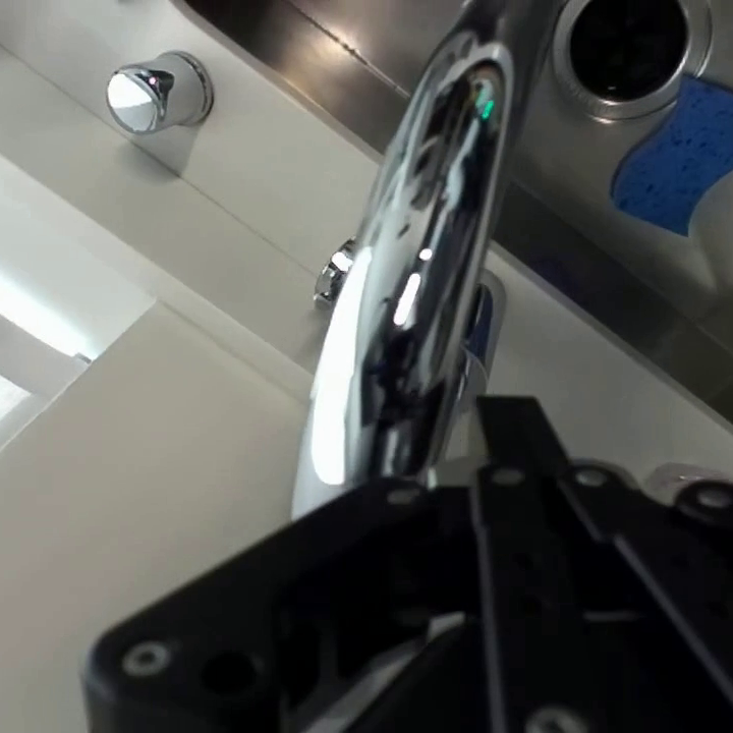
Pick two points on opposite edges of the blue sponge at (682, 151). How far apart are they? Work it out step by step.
Actual size ~ 6.3 cm
Edge pixels: (656, 132), (720, 179)
Apparent size = sqrt((720 - 656)**2 + (179 - 132)**2) = 79 px
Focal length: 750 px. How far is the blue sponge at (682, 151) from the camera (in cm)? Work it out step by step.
Depth = focal length * actual size / apparent size = 750 * 6.3 / 79 = 59.8 cm
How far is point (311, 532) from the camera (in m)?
0.11
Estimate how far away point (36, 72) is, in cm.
52.8
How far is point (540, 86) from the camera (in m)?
0.61
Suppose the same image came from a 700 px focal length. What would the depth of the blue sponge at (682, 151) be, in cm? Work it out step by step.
Depth = focal length * actual size / apparent size = 700 * 6.3 / 79 = 55.8 cm
